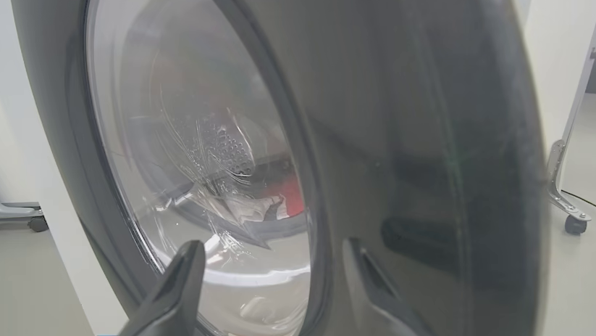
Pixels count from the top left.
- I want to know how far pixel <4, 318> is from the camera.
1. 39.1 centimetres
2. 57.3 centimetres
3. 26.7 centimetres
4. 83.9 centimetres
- 2.
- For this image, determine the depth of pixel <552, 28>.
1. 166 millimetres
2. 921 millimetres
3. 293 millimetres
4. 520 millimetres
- 2.
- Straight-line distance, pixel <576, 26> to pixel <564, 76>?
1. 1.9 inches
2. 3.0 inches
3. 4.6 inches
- 3.
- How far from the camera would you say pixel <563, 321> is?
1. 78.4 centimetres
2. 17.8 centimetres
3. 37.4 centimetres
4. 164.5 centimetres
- 1.
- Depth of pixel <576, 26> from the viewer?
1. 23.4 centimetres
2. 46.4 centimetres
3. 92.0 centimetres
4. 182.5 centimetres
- 3.
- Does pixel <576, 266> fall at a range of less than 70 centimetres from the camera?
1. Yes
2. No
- 2.
